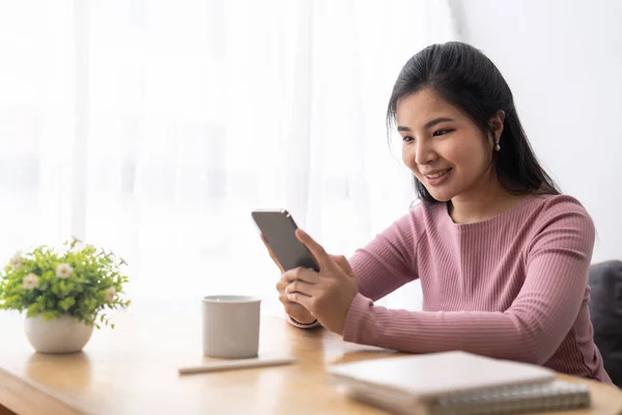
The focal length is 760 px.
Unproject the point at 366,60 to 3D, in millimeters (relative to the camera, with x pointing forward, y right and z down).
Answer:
(2771, 202, -534)

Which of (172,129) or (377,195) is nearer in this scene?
(172,129)

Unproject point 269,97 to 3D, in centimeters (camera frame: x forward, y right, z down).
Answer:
(246, -14, -36)

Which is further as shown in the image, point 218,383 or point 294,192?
point 294,192

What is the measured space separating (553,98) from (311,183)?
0.85 metres

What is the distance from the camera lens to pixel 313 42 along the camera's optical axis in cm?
261

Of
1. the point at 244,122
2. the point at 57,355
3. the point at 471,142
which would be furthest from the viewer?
the point at 244,122

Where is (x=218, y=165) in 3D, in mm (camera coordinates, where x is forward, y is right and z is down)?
(2350, -286, -130)

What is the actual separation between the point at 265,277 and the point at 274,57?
714 millimetres

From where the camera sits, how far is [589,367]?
144 cm

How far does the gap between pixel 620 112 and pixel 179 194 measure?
1.36 meters

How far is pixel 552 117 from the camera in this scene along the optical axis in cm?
254

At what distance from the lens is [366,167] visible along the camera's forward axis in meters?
2.78

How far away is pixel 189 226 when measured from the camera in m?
2.28

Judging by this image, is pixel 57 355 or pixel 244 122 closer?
pixel 57 355

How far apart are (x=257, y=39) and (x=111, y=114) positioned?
1.86 feet

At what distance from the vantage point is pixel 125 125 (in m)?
2.16

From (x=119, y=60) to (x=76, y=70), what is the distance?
139 mm

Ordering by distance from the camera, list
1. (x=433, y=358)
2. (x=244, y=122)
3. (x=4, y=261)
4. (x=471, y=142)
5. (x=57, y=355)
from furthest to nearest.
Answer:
1. (x=244, y=122)
2. (x=4, y=261)
3. (x=471, y=142)
4. (x=57, y=355)
5. (x=433, y=358)

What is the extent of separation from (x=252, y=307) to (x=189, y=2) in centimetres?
139

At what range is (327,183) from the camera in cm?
268

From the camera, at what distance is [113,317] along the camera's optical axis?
4.87 ft

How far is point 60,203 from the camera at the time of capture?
2047 millimetres
